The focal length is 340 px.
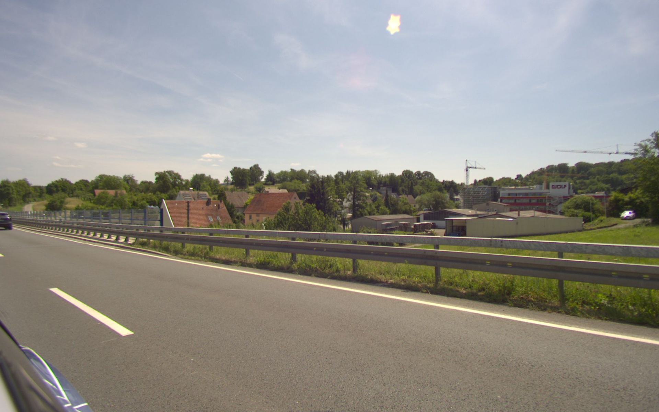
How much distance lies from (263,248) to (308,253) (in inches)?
68.1

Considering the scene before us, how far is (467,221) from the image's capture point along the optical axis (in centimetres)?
7552

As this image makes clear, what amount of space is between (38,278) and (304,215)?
157 ft

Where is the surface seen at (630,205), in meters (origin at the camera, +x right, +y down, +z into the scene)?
(59.82, 0.20, 66.90)

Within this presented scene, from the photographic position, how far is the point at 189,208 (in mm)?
74522

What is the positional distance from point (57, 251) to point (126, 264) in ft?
19.9

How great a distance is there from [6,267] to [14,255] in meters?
3.46

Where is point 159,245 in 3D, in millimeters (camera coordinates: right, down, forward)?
(-6774, 1613, 14083)

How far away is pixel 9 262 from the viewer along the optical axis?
10886mm

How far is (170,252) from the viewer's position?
41.9 ft

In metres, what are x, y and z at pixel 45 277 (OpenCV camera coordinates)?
(-6.69, 1.70, 8.23)

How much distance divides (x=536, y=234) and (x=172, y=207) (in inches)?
2898

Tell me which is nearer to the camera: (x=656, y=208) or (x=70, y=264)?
(x=70, y=264)

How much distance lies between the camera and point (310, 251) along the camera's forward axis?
8.37 m

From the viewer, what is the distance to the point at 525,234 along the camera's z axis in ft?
225

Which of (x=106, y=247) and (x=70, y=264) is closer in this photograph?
(x=70, y=264)

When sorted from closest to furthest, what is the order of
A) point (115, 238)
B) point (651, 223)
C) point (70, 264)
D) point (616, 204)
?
1. point (70, 264)
2. point (115, 238)
3. point (651, 223)
4. point (616, 204)

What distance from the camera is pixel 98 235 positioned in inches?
840

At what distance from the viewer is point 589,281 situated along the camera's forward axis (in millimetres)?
4898

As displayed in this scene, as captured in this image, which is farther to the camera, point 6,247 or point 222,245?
point 6,247

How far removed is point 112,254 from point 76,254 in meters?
1.47

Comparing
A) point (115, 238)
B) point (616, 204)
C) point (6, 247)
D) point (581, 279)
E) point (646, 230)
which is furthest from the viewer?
point (616, 204)

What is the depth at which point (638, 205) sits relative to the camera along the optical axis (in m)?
66.9
